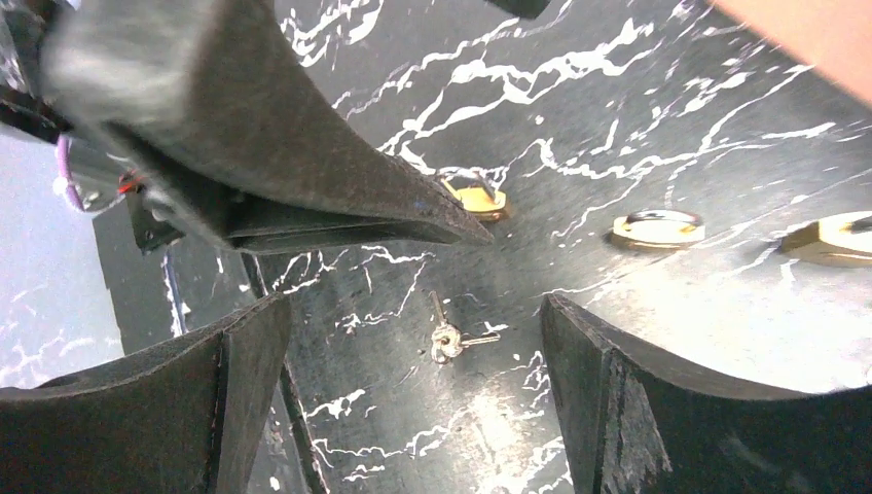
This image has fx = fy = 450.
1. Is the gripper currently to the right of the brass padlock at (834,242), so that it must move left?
no
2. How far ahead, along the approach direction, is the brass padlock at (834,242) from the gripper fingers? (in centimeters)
about 3.2 centimetres
